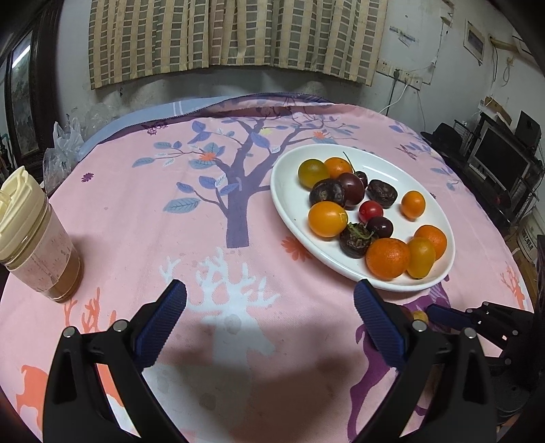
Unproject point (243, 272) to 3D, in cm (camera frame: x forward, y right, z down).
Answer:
(18.1, -2.4, 4.2)

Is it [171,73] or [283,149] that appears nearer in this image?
[283,149]

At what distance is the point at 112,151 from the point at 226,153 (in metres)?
0.234

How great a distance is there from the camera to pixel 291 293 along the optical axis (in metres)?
0.169

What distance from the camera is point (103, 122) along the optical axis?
0.791 metres

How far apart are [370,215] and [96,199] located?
354 millimetres

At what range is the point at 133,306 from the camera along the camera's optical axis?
143mm

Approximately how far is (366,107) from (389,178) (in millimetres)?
918

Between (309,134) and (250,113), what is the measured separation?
0.545 ft

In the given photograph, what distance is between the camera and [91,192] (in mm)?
225

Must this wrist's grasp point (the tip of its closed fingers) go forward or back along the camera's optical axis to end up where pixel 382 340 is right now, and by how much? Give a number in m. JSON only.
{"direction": "back", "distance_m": 0.060}

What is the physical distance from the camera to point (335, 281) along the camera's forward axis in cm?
18.0

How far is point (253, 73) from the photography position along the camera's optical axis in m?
0.806

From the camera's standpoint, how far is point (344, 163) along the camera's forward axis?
260 millimetres

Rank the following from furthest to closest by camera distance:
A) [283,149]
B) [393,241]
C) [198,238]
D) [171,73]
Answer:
[171,73]
[283,149]
[198,238]
[393,241]

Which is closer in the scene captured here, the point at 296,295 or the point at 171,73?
the point at 296,295

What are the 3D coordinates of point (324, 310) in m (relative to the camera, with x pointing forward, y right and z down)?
(0.161, 0.046, 0.072)

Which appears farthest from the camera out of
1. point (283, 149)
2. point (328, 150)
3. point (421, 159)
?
point (421, 159)

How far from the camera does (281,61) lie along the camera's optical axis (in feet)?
2.314

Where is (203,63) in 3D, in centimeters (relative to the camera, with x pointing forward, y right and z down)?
(61.4, -25.8, -63.0)

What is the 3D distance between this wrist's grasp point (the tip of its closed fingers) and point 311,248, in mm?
50

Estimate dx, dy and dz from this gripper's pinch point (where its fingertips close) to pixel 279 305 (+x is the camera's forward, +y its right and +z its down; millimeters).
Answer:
(32, 8, 32)

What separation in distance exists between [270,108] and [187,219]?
1.239ft

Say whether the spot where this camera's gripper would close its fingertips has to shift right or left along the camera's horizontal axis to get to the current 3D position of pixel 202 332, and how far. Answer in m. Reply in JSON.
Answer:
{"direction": "left", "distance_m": 0.051}

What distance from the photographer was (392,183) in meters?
0.294

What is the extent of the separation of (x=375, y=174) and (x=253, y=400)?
1.104 feet
